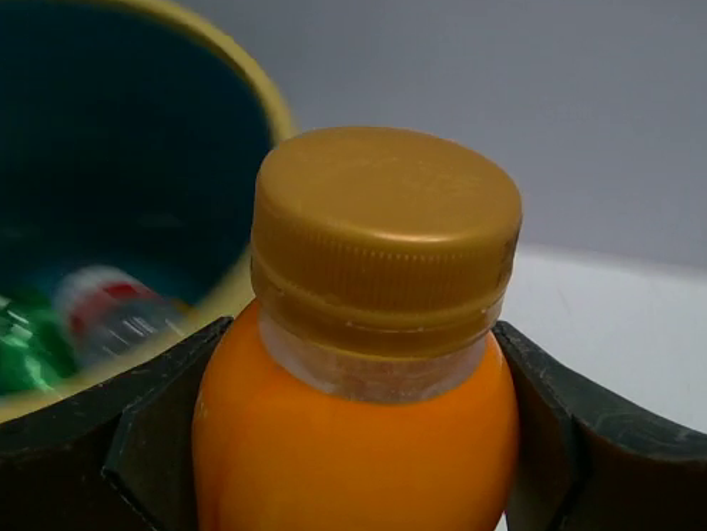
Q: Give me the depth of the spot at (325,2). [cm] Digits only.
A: 39.6
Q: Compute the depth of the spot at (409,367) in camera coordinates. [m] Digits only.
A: 0.085
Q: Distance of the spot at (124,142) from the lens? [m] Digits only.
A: 0.373
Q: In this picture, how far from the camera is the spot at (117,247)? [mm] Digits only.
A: 453
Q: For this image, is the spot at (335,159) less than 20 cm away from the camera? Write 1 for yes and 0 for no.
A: 1
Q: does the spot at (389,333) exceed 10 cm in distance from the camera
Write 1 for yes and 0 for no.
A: 0
